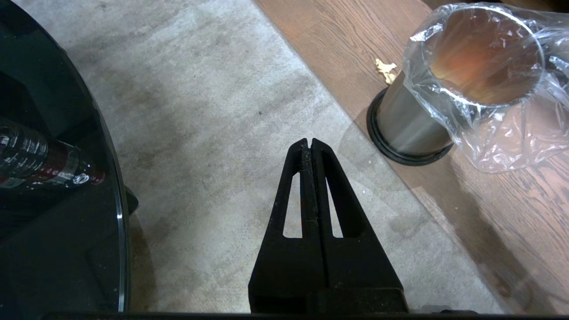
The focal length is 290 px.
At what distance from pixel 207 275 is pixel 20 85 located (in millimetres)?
515

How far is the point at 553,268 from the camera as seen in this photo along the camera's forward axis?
67.6cm

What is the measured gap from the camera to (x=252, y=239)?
706mm

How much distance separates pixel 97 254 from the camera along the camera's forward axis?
0.897 feet

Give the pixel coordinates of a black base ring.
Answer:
[401,157]

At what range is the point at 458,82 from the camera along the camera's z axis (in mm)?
663

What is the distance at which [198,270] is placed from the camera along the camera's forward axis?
688 mm

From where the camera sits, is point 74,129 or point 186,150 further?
point 186,150

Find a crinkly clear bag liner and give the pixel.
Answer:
[506, 133]

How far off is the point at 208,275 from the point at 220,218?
13.6cm

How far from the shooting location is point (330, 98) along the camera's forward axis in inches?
31.72

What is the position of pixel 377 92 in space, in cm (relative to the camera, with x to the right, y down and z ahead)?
(26.0, -20.8, 81.1)

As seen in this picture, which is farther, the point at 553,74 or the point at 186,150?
the point at 186,150

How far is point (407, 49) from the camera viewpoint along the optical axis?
474 mm

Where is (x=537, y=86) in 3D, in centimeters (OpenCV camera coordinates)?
(39.6, -12.6, 44.9)

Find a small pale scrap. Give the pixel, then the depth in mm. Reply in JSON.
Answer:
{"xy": [386, 69], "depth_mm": 828}

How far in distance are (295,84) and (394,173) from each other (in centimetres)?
36.3

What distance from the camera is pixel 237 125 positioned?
0.788 metres

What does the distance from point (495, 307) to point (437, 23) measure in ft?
2.050
